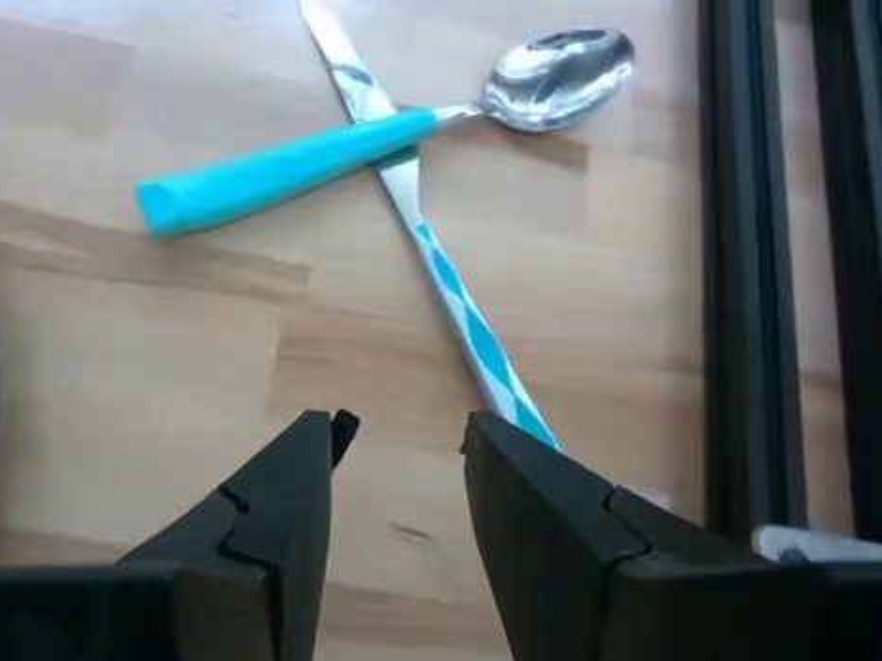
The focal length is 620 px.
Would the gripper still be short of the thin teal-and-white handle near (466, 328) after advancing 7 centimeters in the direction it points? Yes
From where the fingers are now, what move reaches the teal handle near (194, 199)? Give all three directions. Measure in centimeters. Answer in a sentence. Move 6.3 centimeters to the left, 2.7 centimeters up and 11.2 centimeters forward.
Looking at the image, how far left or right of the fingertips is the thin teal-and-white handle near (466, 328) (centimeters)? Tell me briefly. From here, 2.8 centimeters to the right.
